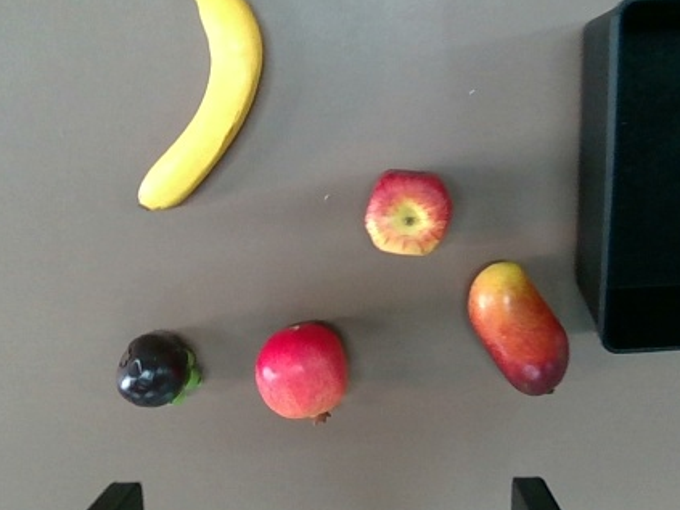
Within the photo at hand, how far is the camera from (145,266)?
55.2cm

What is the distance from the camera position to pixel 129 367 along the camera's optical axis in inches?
20.83

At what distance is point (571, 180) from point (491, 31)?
136mm

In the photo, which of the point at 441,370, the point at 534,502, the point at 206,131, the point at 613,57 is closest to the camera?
the point at 534,502

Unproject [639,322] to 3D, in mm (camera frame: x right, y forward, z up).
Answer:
(231, 468, -52)

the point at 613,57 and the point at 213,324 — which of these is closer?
the point at 613,57

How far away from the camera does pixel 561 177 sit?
0.501 m

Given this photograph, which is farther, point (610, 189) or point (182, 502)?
point (182, 502)

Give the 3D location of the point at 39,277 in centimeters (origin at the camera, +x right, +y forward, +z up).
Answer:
(-26.5, 56.2, -2.0)

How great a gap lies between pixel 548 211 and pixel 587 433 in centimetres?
22.0

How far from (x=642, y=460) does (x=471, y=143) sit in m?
0.346

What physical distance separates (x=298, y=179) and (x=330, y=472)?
0.939 feet

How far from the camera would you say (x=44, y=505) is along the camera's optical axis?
63.9 centimetres

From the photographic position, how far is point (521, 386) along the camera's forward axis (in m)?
0.514

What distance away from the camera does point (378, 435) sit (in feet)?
1.922

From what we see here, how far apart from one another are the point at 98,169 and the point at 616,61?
1.330ft

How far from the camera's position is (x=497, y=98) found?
0.486 meters

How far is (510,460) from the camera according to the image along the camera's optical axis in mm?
584

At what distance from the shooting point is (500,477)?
0.590m

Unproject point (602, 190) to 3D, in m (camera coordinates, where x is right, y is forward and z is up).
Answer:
(0.182, 0.423, 0.045)

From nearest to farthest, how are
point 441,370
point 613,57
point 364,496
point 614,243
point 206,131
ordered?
point 613,57, point 206,131, point 614,243, point 441,370, point 364,496

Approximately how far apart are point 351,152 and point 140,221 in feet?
0.622

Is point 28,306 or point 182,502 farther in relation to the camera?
point 182,502
